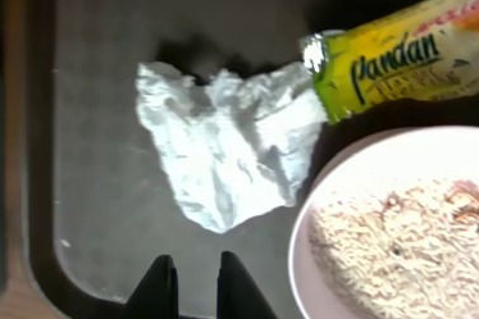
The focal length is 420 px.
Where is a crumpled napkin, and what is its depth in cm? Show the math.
Location: (229, 146)
Edge pixels: (155, 147), (313, 147)
Size in pixels = 313 - 155 = 158 px
Actual size ≈ 8.0 cm
Distance from the camera = focal length · actual size / size in pixels = 420 · 8.0 / 158 = 21.3 cm
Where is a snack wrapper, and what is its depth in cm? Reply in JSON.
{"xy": [448, 44], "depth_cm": 18.0}
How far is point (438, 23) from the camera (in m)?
0.18
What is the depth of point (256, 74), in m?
0.21
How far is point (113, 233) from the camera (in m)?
0.25
